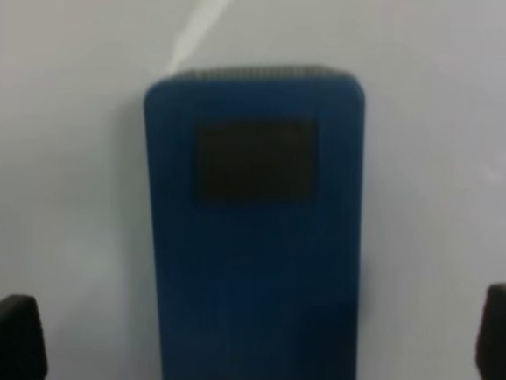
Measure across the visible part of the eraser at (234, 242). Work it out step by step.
True size ≈ 5.0 cm
Edges: (153, 242), (359, 242)
Size in pixels = 359 - 153 = 206 px
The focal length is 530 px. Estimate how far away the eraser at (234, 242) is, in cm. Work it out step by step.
Depth = focal length * true size / size in pixels = 530 * 5.0 / 206 = 12.9 cm
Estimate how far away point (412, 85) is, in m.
0.14
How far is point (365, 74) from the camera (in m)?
0.14
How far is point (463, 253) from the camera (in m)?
0.15
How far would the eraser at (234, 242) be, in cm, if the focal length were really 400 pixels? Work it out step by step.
Depth = focal length * true size / size in pixels = 400 * 5.0 / 206 = 9.7 cm
